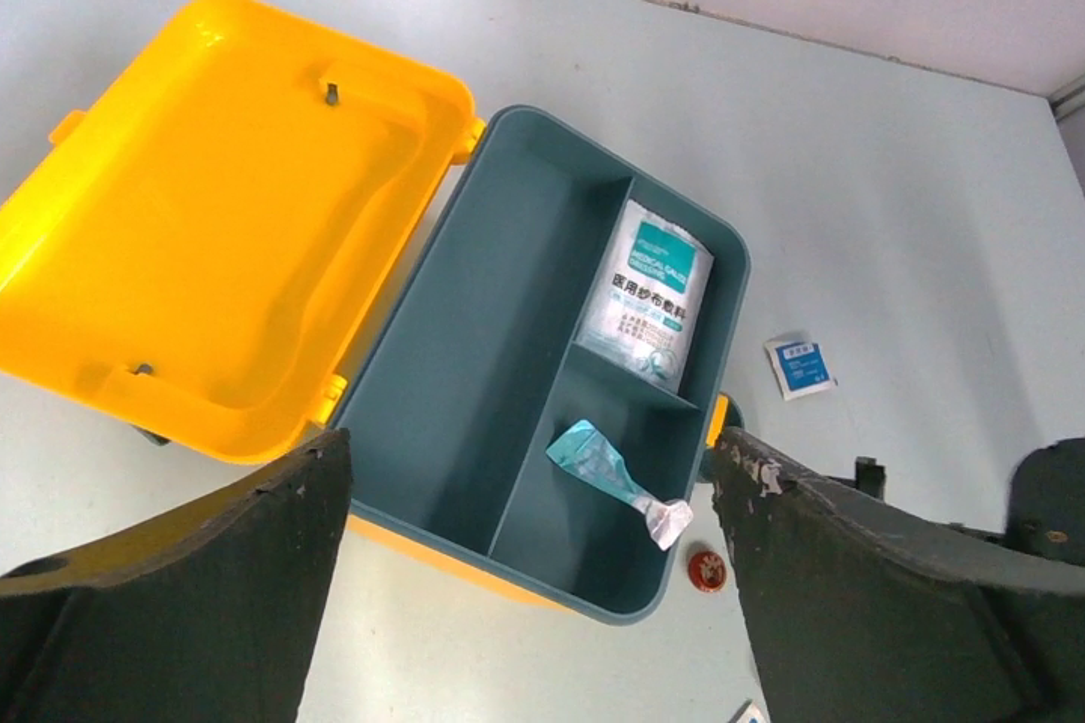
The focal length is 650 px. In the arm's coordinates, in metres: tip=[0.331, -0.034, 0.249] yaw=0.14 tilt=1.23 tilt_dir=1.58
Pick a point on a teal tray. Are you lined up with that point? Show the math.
Teal tray: pixel (496, 392)
Going straight down, the gripper lands at: (421, 510)
Error right in the image ≈ 0.032 m
Error up in the image ≈ 0.054 m
Image right, in the arm's axes = (cos(yaw), sin(yaw)) = (cos(0.14), sin(0.14)) = (0.990, 0.140)
Image up, in the arm's axes = (-sin(yaw), cos(yaw)) = (-0.140, 0.990)
Move = error right * image right + error up * image up = 0.032 * (0.990, 0.140) + 0.054 * (-0.140, 0.990) = (0.024, 0.058) m
New position = tip + move = (0.331, -0.034) + (0.024, 0.058) = (0.355, 0.024) m
Distance to move = sqrt(0.024^2 + 0.058^2) = 0.063 m
Lined up (within 0.02 m)? 0.063 >= 0.02, so no
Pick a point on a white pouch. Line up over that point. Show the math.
White pouch: pixel (651, 294)
Going straight down, the gripper lands at: (421, 510)
Error right in the image ≈ 0.113 m
Error up in the image ≈ 0.112 m
Image right, in the arm's axes = (cos(yaw), sin(yaw)) = (cos(0.14), sin(0.14)) = (0.990, 0.140)
Image up, in the arm's axes = (-sin(yaw), cos(yaw)) = (-0.140, 0.990)
Move = error right * image right + error up * image up = 0.113 * (0.990, 0.140) + 0.112 * (-0.140, 0.990) = (0.096, 0.127) m
New position = tip + move = (0.331, -0.034) + (0.096, 0.127) = (0.427, 0.093) m
Distance to move = sqrt(0.096^2 + 0.127^2) = 0.159 m
Lined up to begin with (within 0.02 m)? 0.159 >= 0.02, so no
